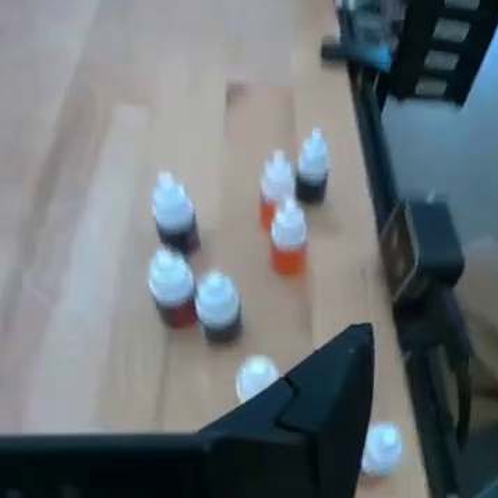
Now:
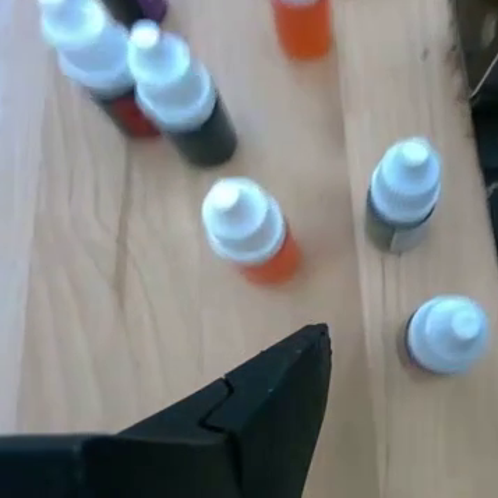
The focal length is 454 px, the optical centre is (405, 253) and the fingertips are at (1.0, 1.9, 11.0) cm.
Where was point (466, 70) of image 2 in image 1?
[388, 284]
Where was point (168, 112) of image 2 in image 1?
[215, 317]
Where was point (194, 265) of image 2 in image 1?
[211, 410]
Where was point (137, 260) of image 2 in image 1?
[171, 407]
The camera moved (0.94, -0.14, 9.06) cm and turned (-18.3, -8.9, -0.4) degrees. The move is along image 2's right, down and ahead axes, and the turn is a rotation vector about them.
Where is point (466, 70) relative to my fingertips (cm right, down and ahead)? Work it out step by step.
Same point in image 1: (388, 284)
Lens distortion: small
Without the rotation = (388, 284) rotated by (18.3, 8.9, 0.4) degrees = (460, 136)
Parallax in y = 136 - 70 = 66 px
Pixels from centre = 136 - 253 = -117 px
Depth = (focal length * move down - pixels from centre * move ahead) / parallax = (454 * (-0.14) - (-117) * 9.06) / 66 = (-63.56 - (-1060.02)) / 66 = 996.46 / 66 = 15.1 cm
Right of the camera = (x - centre x) * depth / focal length = (466 - 405) * 15.1 / 454 = 2.0 cm
Down from the camera = (y - centre y) * depth / focal length = (70 - 253) * 15.1 / 454 = -6.1 cm
From the fingertips = (right, down, depth) - fingertips = (2.0, -6.1, 15.1) - (1.0, 1.9, 11.0) = (1.0, -8.0, 4.1) cm
Between the fingers? no
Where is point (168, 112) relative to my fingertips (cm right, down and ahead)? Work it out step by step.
Same point in image 1: (215, 317)
Lens distortion: small
Without the rotation = (215, 317) rotated by (18.3, 8.9, 0.4) degrees = (293, 170)
Parallax in x = 293 - 168 = 125 px
Pixels from centre = 293 - 405 = -112 px
Depth = (focal length * move right - pixels from centre * move ahead) / parallax = (454 * 0.94 - (-112) * 9.06) / 125 = (426.76 - (-1014.72)) / 125 = 1441.48 / 125 = 11.5 cm
Right of the camera = (x - centre x) * depth / focal length = (168 - 405) * 11.5 / 454 = -6.0 cm
Down from the camera = (y - centre y) * depth / focal length = (112 - 253) * 11.5 / 454 = -3.6 cm
From the fingertips = (right, down, depth) - fingertips = (-6.0, -3.6, 11.5) - (1.0, 1.9, 11.0) = (-7.0, -5.5, 0.5) cm
Between the fingers? no
